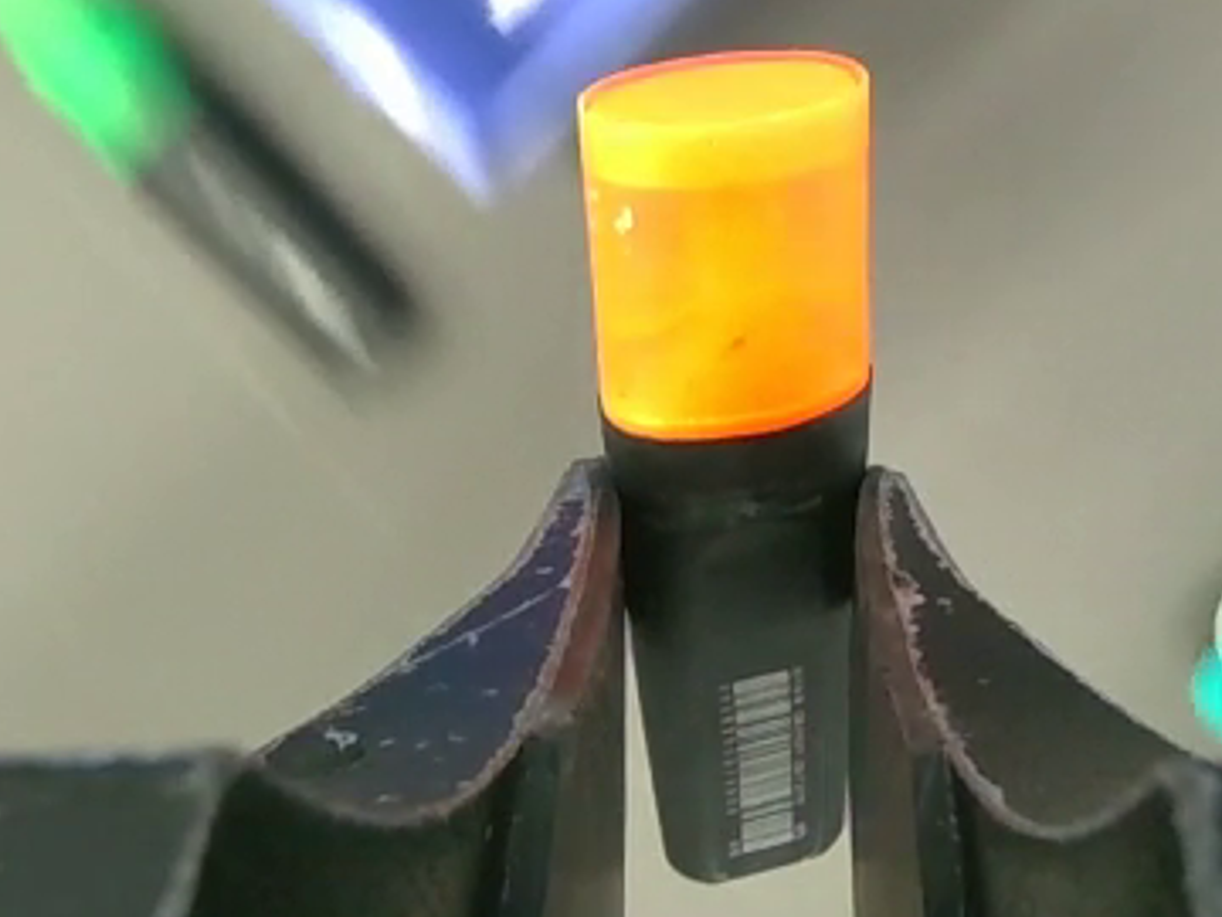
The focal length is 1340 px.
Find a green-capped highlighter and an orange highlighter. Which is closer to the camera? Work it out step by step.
Green-capped highlighter: at (89, 52), depth ~ 28.1 cm
Orange highlighter: at (724, 157), depth ~ 11.1 cm
Depths: 11.1 < 28.1
Answer: orange highlighter
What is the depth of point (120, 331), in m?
0.31
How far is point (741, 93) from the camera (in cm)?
11.7
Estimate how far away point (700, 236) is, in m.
0.11
